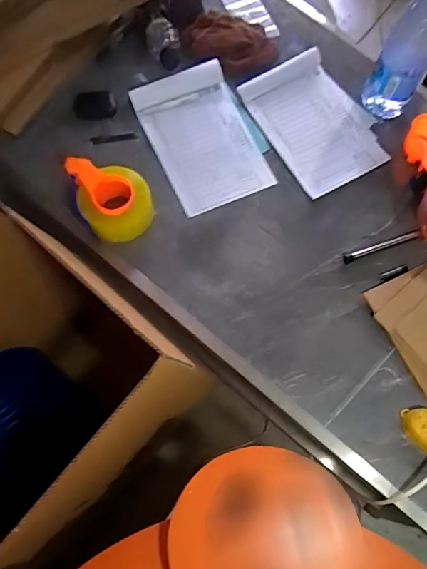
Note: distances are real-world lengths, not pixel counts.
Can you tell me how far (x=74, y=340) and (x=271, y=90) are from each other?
0.75 metres

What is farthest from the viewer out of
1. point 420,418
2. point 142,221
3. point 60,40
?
point 60,40

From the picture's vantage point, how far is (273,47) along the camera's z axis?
1.08 m

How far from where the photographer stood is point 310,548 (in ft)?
1.85

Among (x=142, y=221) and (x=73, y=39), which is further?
(x=73, y=39)

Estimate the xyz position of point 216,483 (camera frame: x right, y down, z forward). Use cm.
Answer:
(0.3, 30.3, 60.6)

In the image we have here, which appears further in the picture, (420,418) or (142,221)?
(142,221)

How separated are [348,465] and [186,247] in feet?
1.73

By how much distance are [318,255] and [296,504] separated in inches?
19.05

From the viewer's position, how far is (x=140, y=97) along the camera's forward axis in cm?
102.5

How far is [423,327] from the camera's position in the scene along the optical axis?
782 millimetres

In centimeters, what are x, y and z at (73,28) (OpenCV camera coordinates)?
(-27.0, -48.6, 100.9)

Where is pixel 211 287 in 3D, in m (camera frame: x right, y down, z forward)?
(-0.002, 0.014, 0.848)

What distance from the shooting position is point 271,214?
91.6 centimetres

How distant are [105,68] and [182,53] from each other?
6.80 inches

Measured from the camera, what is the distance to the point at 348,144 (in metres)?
0.99

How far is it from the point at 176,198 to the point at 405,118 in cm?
53.5

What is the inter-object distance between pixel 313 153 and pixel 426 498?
2.406ft

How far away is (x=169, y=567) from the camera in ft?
1.85

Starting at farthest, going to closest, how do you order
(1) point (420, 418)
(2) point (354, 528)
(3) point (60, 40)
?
(3) point (60, 40)
(1) point (420, 418)
(2) point (354, 528)

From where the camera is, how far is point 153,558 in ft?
1.97

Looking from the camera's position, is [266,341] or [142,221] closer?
[266,341]

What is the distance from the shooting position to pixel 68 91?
40.59 inches
